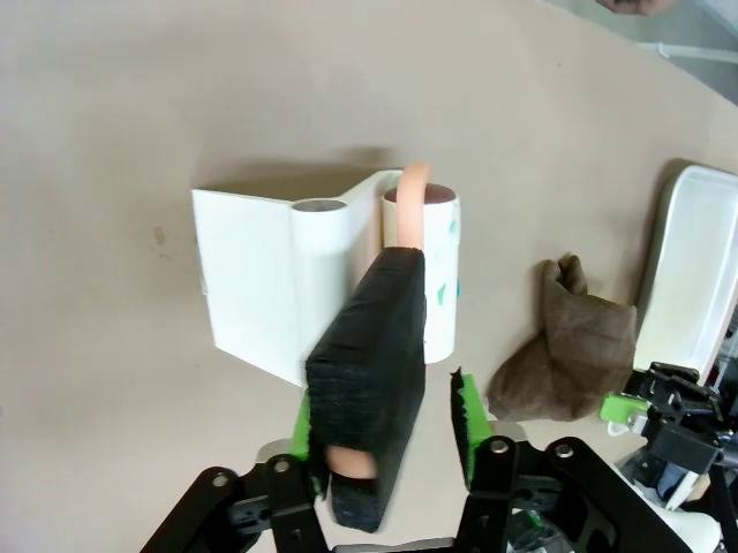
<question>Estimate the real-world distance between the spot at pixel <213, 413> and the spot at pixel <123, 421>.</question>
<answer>Approximately 0.069 metres.</answer>
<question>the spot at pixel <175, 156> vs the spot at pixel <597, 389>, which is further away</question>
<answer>Farther: the spot at pixel <597, 389></answer>
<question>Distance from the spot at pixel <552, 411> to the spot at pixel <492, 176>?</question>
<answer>My estimate is 0.218 metres.</answer>
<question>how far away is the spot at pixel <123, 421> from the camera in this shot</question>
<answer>I'd say 0.254 metres.</answer>
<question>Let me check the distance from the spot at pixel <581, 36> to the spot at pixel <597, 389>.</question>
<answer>They're about 0.295 metres apart.</answer>
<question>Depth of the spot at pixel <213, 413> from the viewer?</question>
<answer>About 0.280 metres from the camera.</answer>
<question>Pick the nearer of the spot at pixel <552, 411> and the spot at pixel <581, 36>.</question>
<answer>Looks like the spot at pixel <581, 36>.</answer>
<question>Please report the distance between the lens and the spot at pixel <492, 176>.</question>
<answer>Somewhere near 0.285 metres.</answer>
